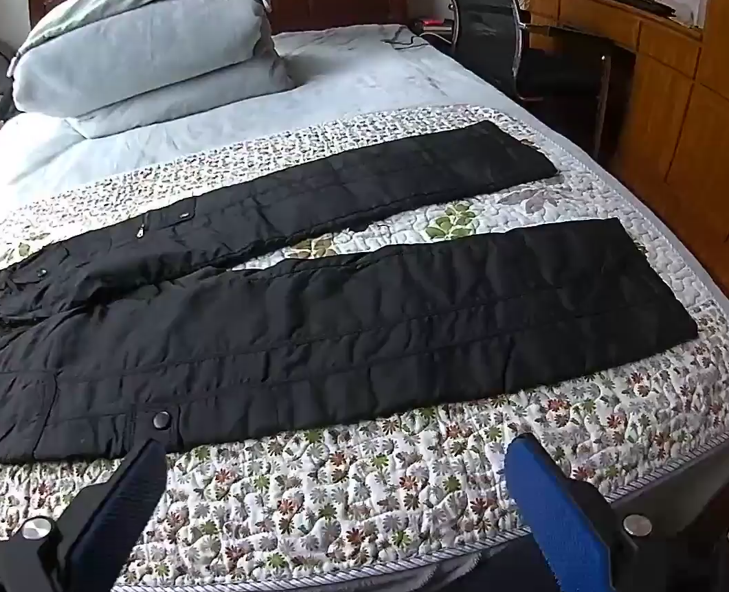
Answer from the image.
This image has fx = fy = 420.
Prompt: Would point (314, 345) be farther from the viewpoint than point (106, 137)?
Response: no

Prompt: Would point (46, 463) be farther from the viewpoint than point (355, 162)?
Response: no

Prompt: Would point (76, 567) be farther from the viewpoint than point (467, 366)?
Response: no

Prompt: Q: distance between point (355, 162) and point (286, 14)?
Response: 151.2 centimetres

